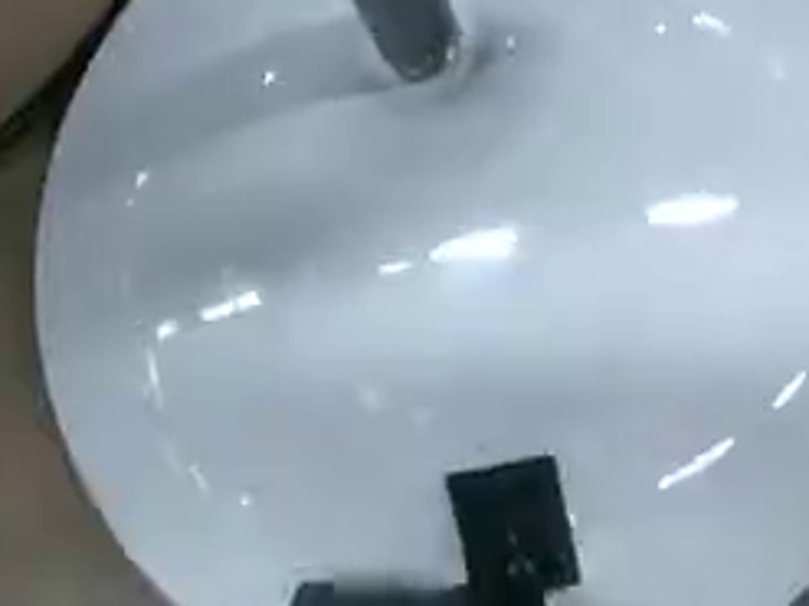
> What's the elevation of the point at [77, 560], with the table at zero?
0.0 cm.
